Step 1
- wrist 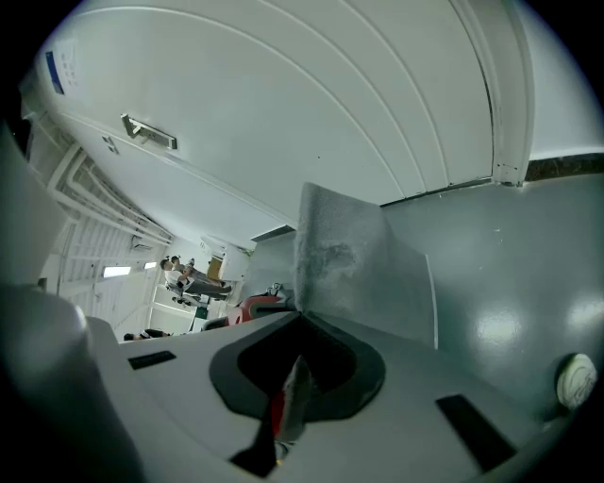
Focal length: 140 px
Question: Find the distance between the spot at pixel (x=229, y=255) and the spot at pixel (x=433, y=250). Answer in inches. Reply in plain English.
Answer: My estimate is 103.3 in.

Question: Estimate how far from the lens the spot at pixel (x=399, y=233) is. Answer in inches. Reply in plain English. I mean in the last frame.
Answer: Roughly 17.8 in.

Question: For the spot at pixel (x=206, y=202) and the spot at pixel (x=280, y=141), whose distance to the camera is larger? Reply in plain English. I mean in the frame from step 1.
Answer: It would be the spot at pixel (x=206, y=202).

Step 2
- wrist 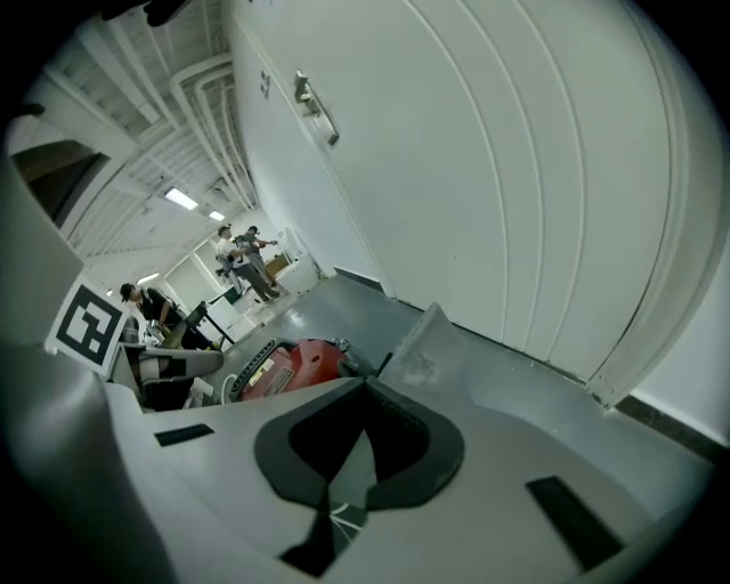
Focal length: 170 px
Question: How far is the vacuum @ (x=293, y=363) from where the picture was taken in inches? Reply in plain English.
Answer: Its depth is about 9.7 in.

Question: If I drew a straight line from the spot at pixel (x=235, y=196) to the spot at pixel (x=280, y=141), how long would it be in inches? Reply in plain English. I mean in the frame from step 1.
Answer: Roughly 19.7 in in a straight line.

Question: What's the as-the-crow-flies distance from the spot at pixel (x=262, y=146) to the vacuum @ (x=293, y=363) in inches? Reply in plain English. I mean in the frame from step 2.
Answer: About 77.7 in, straight-line.

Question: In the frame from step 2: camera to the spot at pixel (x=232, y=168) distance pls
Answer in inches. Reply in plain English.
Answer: The depth is 83.3 in.

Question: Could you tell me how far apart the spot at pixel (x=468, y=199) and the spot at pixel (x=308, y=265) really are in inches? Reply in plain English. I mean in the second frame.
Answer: They're about 99.3 in apart.

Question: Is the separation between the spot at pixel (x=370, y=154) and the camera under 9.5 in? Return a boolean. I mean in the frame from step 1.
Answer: False

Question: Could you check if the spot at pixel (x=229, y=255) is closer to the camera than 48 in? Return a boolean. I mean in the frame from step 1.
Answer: False

